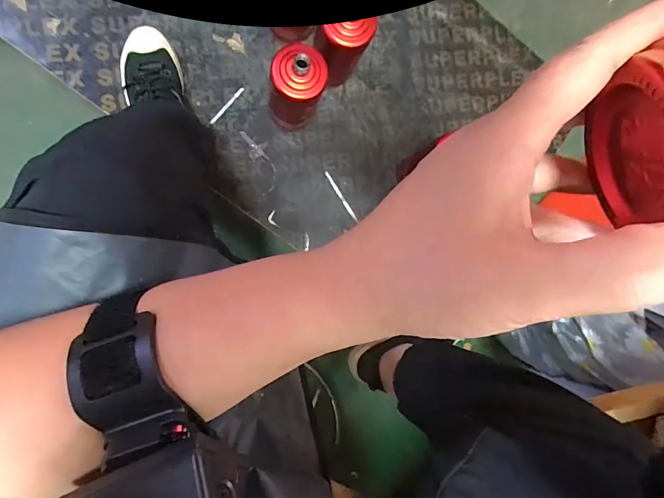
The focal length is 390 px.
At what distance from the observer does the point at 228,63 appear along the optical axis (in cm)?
70.6

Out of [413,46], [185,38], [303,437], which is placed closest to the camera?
[303,437]

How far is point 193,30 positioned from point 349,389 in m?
0.79

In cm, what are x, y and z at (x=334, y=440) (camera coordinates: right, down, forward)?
(0.4, 41.9, 86.4)

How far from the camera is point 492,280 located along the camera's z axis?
0.13 metres

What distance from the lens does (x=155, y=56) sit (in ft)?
2.08

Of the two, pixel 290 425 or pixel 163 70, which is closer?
pixel 290 425

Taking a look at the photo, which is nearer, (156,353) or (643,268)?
(643,268)

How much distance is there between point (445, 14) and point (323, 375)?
30.79 inches

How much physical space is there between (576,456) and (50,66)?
851 millimetres

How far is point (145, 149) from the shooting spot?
0.35 meters

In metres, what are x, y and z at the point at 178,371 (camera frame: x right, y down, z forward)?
(-0.060, 0.048, 0.149)

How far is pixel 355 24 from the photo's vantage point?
578 mm

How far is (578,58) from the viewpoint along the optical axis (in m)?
0.14

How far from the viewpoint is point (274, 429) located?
0.41 metres

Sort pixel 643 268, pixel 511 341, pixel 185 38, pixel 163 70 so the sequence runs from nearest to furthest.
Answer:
pixel 643 268
pixel 163 70
pixel 185 38
pixel 511 341

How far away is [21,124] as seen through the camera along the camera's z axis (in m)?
0.71

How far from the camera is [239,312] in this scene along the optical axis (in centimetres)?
15.1

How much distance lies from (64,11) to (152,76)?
0.23 meters

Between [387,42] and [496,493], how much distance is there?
2.433 ft

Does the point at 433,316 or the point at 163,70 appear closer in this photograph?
the point at 433,316

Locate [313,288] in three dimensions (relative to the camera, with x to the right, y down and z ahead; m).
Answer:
(-0.007, 0.015, 0.149)

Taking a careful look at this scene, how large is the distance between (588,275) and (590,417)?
0.30 m
